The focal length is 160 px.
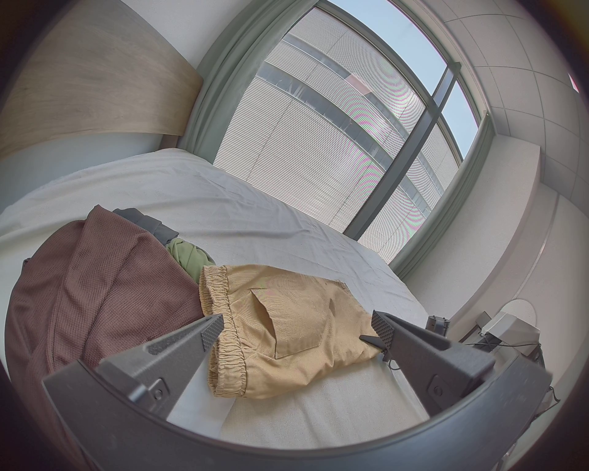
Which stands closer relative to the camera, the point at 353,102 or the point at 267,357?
the point at 267,357

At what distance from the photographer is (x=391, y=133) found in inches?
44.80

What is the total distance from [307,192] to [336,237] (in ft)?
1.45

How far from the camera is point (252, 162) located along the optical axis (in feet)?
3.51

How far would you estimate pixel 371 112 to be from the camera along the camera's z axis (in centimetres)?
102.4

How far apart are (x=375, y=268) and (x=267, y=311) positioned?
3.312ft

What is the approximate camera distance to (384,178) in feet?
4.36

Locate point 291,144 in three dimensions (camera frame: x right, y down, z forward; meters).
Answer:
(-0.021, -0.661, 1.061)

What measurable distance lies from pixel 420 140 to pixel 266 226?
62.49 inches

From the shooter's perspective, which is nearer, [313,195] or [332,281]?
[332,281]

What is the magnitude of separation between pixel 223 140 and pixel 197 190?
26.30 inches

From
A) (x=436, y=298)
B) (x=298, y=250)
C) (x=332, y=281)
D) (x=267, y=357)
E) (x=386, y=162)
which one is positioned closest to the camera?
(x=267, y=357)

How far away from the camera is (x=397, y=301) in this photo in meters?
0.71

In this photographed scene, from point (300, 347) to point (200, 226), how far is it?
357 millimetres

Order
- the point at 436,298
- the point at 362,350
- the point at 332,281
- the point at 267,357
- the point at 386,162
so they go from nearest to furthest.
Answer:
1. the point at 267,357
2. the point at 362,350
3. the point at 332,281
4. the point at 386,162
5. the point at 436,298

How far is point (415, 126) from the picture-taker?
3.667ft

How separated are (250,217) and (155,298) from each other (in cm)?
46.4

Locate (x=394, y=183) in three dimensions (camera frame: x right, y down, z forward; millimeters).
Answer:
(899, -470, 1252)

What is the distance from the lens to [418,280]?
1.66 metres

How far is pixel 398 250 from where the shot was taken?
5.535 feet

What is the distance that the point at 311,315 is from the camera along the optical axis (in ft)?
0.89

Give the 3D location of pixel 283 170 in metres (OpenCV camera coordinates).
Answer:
(-0.079, -0.495, 1.142)

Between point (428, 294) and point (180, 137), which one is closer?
point (180, 137)
